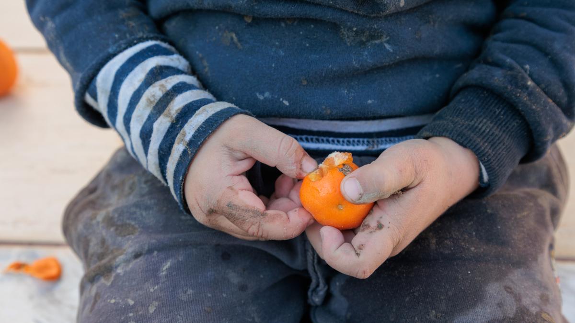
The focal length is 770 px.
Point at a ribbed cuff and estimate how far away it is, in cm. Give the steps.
Location: (484, 133)
Endpoints: (449, 103), (517, 162)
Apparent span = √((517 − 449)² + (162 − 103)²) = 90 px
Actual span ≈ 5.0 cm
Depth = focal length × actual span / apparent span = 770 × 5.0 / 90 = 42.8 cm
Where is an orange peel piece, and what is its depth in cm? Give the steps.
Location: (38, 268)
Endpoints: (6, 267), (61, 269)
Apparent span = √((61 − 6)² + (269 − 267)²) = 55 px
Actual span ≈ 3.8 cm
Depth = focal length × actual span / apparent span = 770 × 3.8 / 55 = 53.2 cm
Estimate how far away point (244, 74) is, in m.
0.435
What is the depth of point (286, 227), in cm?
38.7
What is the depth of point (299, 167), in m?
0.389
